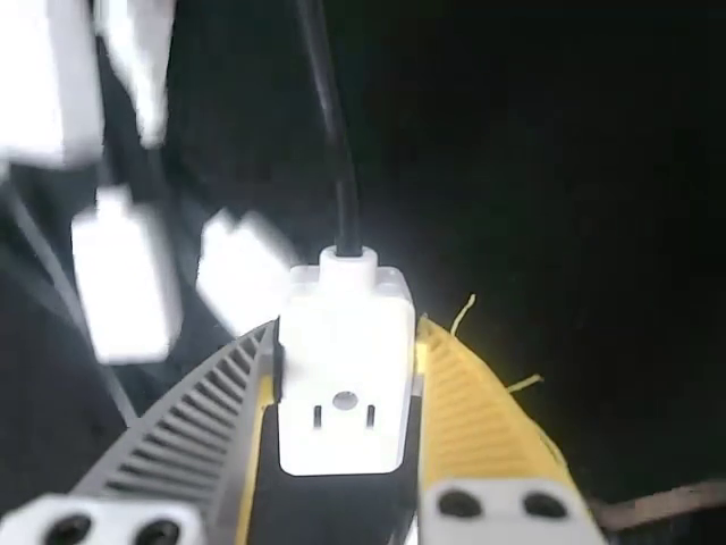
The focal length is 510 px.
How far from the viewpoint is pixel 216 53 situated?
0.586 ft

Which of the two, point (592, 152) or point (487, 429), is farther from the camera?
point (592, 152)

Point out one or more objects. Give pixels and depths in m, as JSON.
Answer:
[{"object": "white plug block", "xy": [346, 380], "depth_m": 0.127}]

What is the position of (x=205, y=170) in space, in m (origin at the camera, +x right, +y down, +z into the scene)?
(-0.054, -0.035, 0.193)

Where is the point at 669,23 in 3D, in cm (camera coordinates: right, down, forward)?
(10.8, -8.2, 17.4)

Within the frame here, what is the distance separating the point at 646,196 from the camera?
0.647ft

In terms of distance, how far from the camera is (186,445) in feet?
0.286

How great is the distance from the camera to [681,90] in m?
0.182

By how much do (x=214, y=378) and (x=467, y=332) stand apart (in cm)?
13.8

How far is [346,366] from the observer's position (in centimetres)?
12.6

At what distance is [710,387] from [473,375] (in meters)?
0.182

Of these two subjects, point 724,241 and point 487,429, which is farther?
point 724,241

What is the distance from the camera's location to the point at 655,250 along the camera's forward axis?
8.09 inches

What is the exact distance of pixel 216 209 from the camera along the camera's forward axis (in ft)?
0.651

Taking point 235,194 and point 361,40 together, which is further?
point 235,194

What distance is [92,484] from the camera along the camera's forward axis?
0.252 ft

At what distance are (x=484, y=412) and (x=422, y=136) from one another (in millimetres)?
117

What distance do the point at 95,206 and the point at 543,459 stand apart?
0.176m
